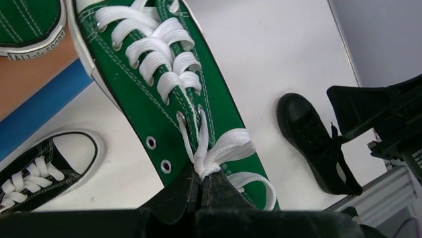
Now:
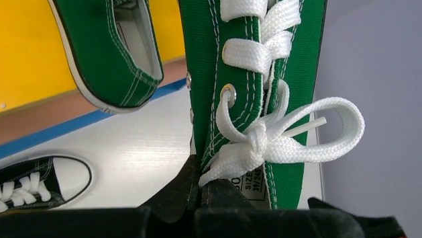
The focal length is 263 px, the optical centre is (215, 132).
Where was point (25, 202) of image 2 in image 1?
[41, 187]
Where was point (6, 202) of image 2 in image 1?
[22, 192]
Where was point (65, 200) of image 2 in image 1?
[80, 174]
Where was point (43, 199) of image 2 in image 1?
[58, 179]
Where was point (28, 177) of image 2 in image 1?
[33, 163]
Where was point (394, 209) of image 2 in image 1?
out of view
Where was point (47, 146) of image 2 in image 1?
[46, 129]
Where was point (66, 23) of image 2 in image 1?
out of view
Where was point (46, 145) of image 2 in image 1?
[45, 129]
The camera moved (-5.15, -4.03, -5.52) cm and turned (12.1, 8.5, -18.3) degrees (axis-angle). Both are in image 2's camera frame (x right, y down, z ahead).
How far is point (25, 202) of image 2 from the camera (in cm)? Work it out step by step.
Same point in image 1: (41, 187)
Lens distortion: small
With the camera's turn undone = (41, 187) rotated by (-12.1, -8.5, 18.3) degrees = (-52, 182)
Shift in x = -52 − 25 = -77 px
Pixels from centre = -52 − 215 = -267 px
Depth = (focal length × move right − pixels from centre × move ahead) / shift = (263 × (-5.15) − (-267) × (-5.52)) / (-77) = (-1354.45 − 1473.84) / (-77) = -2828.29 / (-77) = 36.7 cm
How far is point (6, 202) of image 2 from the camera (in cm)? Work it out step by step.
Same point in image 1: (22, 192)
Lens distortion: small
With the camera's turn undone = (22, 192) rotated by (-12.1, -8.5, 18.3) degrees = (-80, 181)
Shift in x = -80 − 6 = -86 px
Pixels from centre = -80 − 215 = -295 px
Depth = (focal length × move right − pixels from centre × move ahead) / shift = (263 × (-5.15) − (-295) × (-5.52)) / (-86) = (-1354.45 − 1628.4) / (-86) = -2982.85 / (-86) = 34.7 cm
